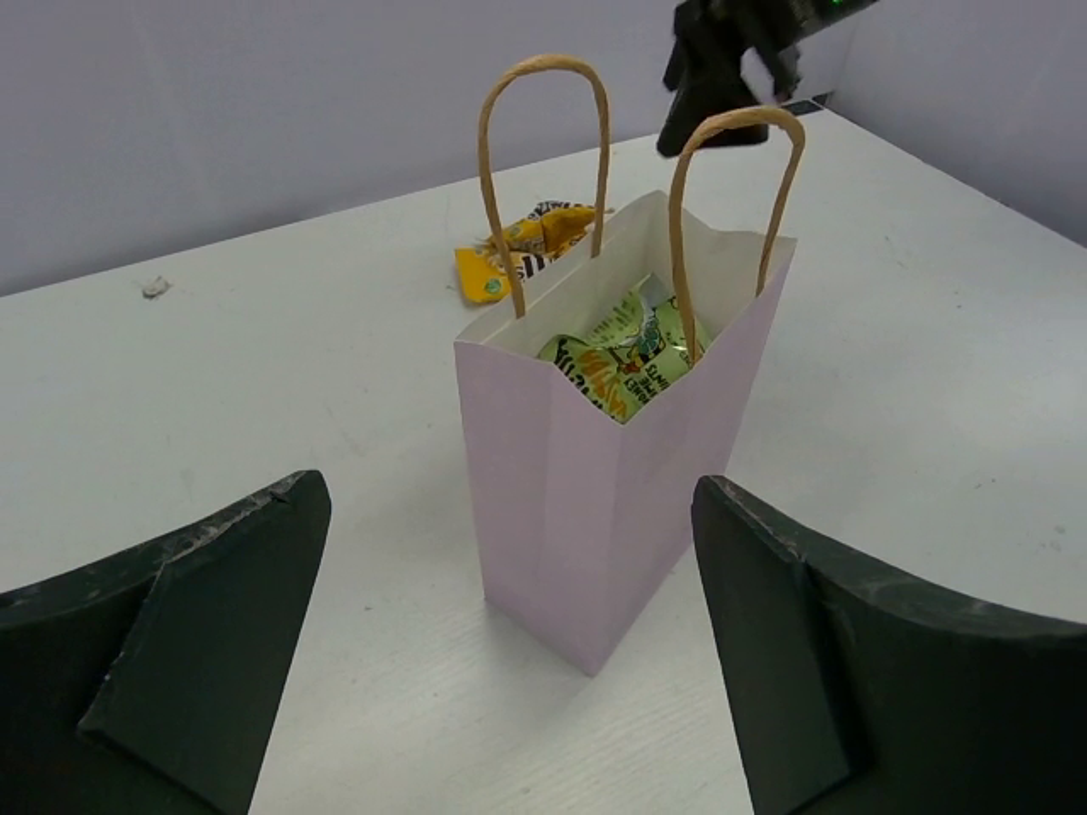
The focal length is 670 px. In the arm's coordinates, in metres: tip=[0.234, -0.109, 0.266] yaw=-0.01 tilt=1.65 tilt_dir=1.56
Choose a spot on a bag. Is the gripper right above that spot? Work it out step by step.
Bag: at (583, 493)
Spot straight below the gripper: (510, 799)
Error right in the picture ~ 0.027 m
Error up in the picture ~ 0.069 m
Picture right, in the arm's axes = (cos(yaw), sin(yaw)) = (cos(-0.01), sin(-0.01)) = (1.000, -0.010)
Picture up, in the arm's axes = (-sin(yaw), cos(yaw)) = (0.010, 1.000)
Move = error right * picture right + error up * picture up = 0.027 * (1.000, -0.010) + 0.069 * (0.010, 1.000) = (0.028, 0.069) m
Goal = tip + move = (0.234, -0.109) + (0.028, 0.069) = (0.262, -0.040) m
Length of the move = sqrt(0.028**2 + 0.069**2) = 0.074 m
Lined up (within 0.02 m)? 0.074 >= 0.02, so no
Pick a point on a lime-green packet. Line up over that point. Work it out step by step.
Lime-green packet: at (632, 355)
Spot straight below the gripper: (510, 799)
Error right in the picture ~ 0.057 m
Error up in the picture ~ 0.164 m
Picture right, in the arm's axes = (cos(yaw), sin(yaw)) = (cos(-0.01), sin(-0.01)) = (1.000, -0.010)
Picture up, in the arm's axes = (-sin(yaw), cos(yaw)) = (0.010, 1.000)
Move = error right * picture right + error up * picture up = 0.057 * (1.000, -0.010) + 0.164 * (0.010, 1.000) = (0.059, 0.163) m
Goal = tip + move = (0.234, -0.109) + (0.059, 0.163) = (0.293, 0.054) m
Length of the move = sqrt(0.059**2 + 0.163**2) = 0.173 m
Lined up before moving (within 0.02 m)? 0.173 >= 0.02, so no
